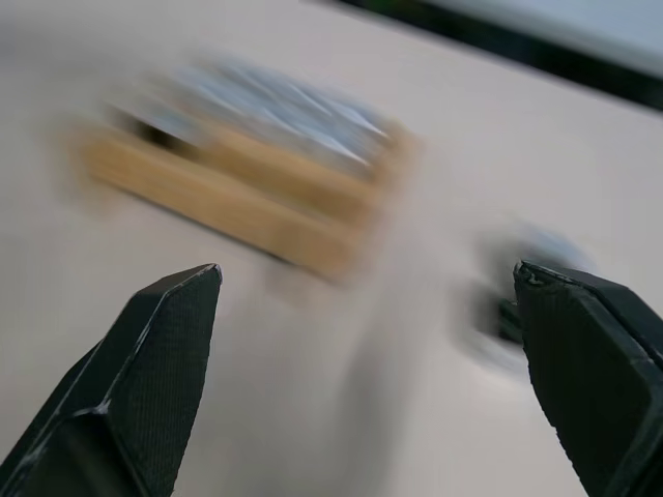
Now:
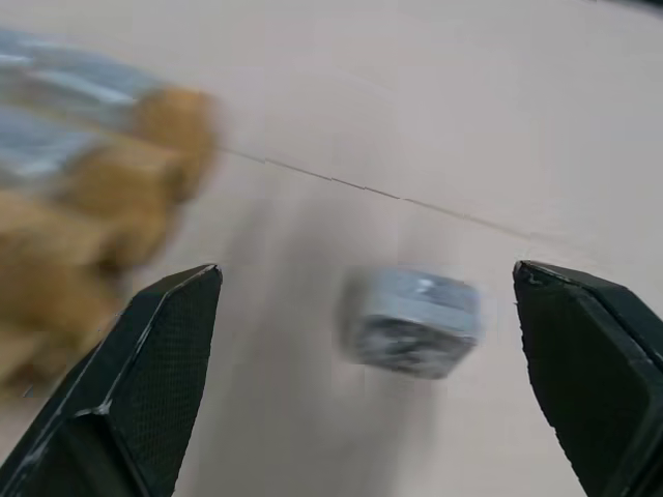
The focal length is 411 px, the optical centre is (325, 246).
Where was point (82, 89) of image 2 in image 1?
[316, 106]
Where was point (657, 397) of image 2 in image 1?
on the gripper
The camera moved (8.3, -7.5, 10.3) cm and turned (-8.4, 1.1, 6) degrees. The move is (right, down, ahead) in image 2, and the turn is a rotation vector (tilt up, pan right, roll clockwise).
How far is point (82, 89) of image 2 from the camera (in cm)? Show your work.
Same point in image 1: (316, 106)
Lens distortion: small
With the camera's turn undone = (316, 106) rotated by (8.4, -1.1, -6) degrees = (288, 37)
Parallax in x = 288 - 82 = 206 px
Pixels from centre = 288 - 325 = -37 px
Depth = (focal length × move right - pixels from centre × move ahead) / parallax = (411 × 8.3 - (-37) × 10.3) / 206 = (3411.3 - (-381.1)) / 206 = 3792.4 / 206 = 18.4 cm
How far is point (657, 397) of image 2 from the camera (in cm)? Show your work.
Same point in image 1: it moves with the camera, so can't triangulate
Depth by eye ≈ 5.5 cm
